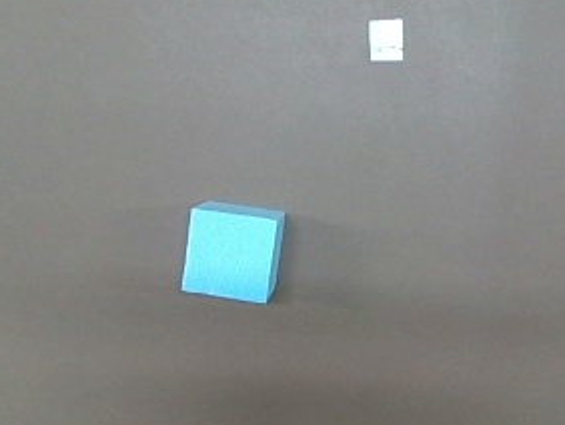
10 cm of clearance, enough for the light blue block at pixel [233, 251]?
Yes

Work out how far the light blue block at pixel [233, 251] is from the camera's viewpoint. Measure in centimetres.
53.6 cm

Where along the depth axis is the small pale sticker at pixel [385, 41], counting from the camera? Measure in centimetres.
57.3 cm

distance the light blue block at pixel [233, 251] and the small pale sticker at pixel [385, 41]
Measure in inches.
7.5 in

